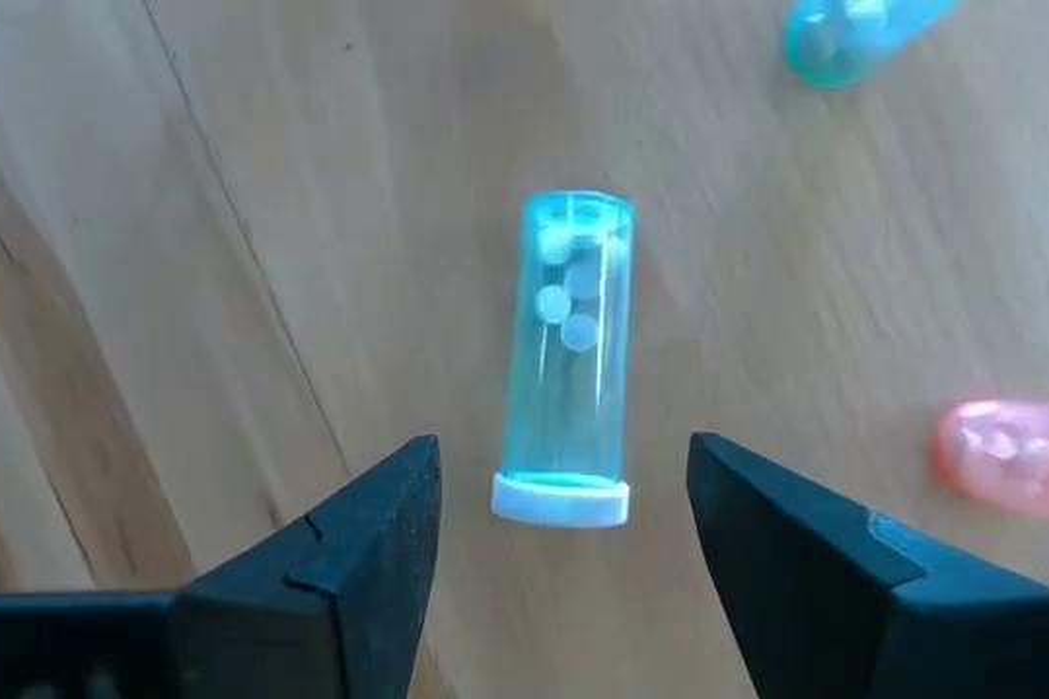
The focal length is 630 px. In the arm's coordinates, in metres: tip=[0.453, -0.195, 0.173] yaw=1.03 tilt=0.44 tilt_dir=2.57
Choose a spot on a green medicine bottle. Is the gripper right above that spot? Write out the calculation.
Green medicine bottle: pixel (573, 359)
Where the gripper would land: (564, 448)
Error right in the image ≈ 0.002 m
Error up in the image ≈ 0.019 m
Image right, in the arm's axes = (cos(yaw), sin(yaw)) = (cos(1.03), sin(1.03)) = (0.515, 0.857)
Image up, in the arm's axes = (-sin(yaw), cos(yaw)) = (-0.857, 0.515)
Move = error right * image right + error up * image up = 0.002 * (0.515, 0.857) + 0.019 * (-0.857, 0.515) = (-0.015, 0.011) m
New position = tip + move = (0.453, -0.195) + (-0.015, 0.011) = (0.438, -0.184) m
Distance to move = sqrt((-0.015)^2 + 0.011^2) = 0.019 m
Lined up (within 0.02 m)? 0.019 < 0.02, so yes
